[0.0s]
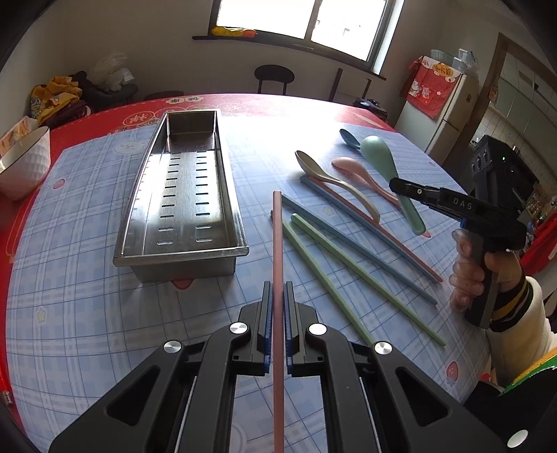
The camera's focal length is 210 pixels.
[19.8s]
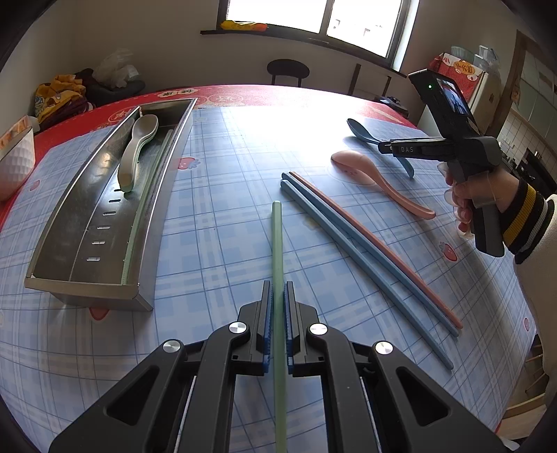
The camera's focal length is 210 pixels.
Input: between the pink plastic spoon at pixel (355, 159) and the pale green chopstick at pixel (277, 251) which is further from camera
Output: The pink plastic spoon.
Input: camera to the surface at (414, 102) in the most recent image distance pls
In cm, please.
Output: 142.6 centimetres.
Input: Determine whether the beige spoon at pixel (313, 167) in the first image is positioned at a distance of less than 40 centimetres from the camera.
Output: Yes.
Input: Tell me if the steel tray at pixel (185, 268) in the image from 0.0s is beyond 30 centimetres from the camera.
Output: No.
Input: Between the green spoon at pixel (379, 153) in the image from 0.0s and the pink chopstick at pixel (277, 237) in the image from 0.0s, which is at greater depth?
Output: The green spoon.
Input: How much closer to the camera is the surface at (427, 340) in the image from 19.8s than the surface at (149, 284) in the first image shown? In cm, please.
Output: 3.3 centimetres.
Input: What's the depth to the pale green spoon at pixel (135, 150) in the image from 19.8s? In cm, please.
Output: 17.0 centimetres.
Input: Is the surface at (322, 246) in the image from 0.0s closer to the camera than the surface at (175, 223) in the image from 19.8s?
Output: No.
